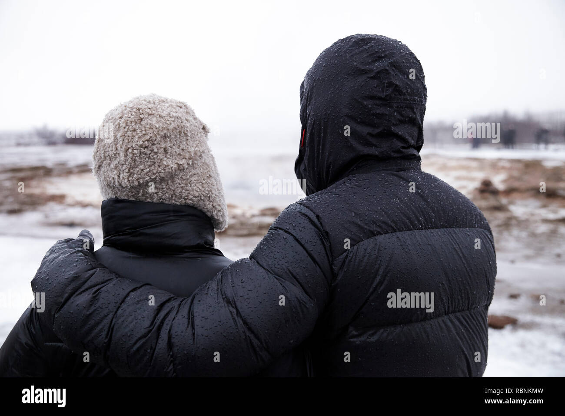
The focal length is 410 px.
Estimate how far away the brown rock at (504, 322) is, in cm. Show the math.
Opposite edges: (487, 321), (517, 323)
Real size ~ 25.9 cm
Size in pixels = sqrt((517 - 487)**2 + (323 - 321)**2) = 30 px
Depth = focal length * real size / size in pixels = 410 * 25.9 / 30 = 354.0 cm
